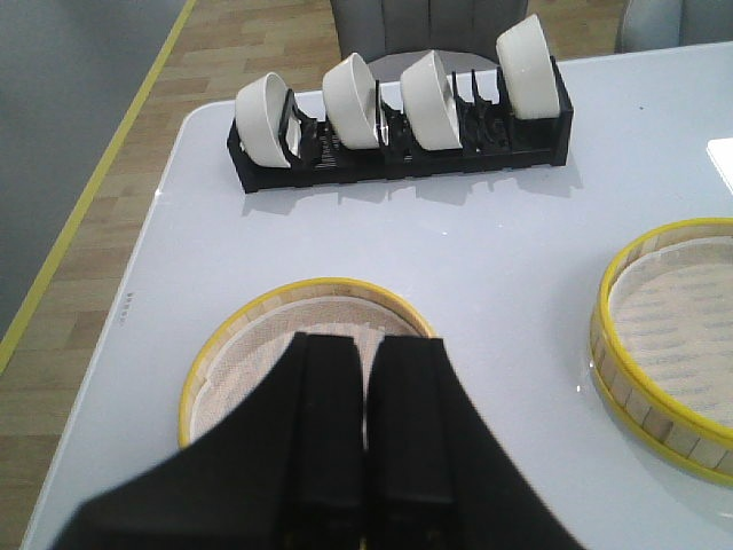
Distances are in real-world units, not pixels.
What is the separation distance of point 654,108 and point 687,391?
1.407 feet

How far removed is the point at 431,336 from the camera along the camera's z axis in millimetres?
482

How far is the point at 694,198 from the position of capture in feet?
2.02

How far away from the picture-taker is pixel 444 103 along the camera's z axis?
0.62 metres

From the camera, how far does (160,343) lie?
579 mm

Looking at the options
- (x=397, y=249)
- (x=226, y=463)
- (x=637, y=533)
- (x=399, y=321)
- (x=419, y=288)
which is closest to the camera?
(x=226, y=463)

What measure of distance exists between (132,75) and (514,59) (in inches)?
89.40

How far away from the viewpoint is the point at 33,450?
1425mm

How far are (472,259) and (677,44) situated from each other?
572 millimetres

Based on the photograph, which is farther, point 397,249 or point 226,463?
point 397,249

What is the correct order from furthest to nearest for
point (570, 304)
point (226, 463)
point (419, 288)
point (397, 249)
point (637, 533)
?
point (397, 249), point (419, 288), point (570, 304), point (637, 533), point (226, 463)

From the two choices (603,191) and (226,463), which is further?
(603,191)

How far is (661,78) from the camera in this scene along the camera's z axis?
767 millimetres

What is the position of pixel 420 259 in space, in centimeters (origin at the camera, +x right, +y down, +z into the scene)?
(5.8, 1.1, 61.0)

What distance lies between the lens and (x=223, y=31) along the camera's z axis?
2.87m

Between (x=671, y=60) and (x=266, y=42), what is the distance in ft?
7.43

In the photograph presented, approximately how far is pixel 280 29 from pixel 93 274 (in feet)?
5.25

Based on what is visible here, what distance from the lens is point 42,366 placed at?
1.60 m

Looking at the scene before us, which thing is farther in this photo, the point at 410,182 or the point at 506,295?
the point at 410,182

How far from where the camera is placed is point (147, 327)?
59.4 centimetres

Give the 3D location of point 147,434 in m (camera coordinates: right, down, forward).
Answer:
(-0.199, 0.167, 0.510)

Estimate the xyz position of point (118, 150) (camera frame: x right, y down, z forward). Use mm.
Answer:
(-995, -395, 2259)

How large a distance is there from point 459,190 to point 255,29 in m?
2.50
